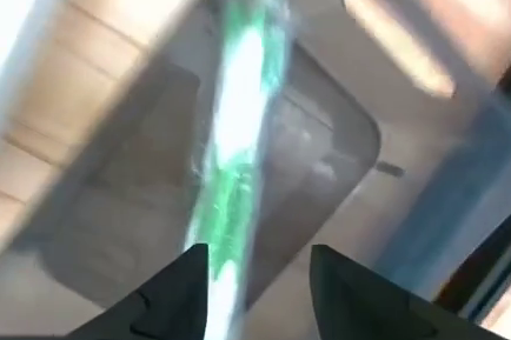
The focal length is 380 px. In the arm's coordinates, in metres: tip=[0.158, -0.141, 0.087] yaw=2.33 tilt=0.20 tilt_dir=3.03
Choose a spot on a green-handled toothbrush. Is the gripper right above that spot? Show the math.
Green-handled toothbrush: at (233, 158)
Going straight down, the gripper lands at: (220, 193)
Gap right in the image ≈ 0.007 m
Gap up in the image ≈ 0.016 m
Image right, in the arm's axes = (cos(yaw), sin(yaw)) = (cos(2.33), sin(2.33)) = (-0.688, 0.725)
Image up, in the arm's axes = (-sin(yaw), cos(yaw)) = (-0.725, -0.688)
Move = gap right * image right + gap up * image up = 0.007 * (-0.688, 0.725) + 0.016 * (-0.725, -0.688) = (-0.016, -0.006) m
New position = tip + move = (0.158, -0.141) + (-0.016, -0.006) = (0.142, -0.147) m
Distance to move = sqrt((-0.016)^2 + (-0.006)^2) = 0.017 m
Lined up (within 0.02 m)? 0.017 < 0.02, so yes
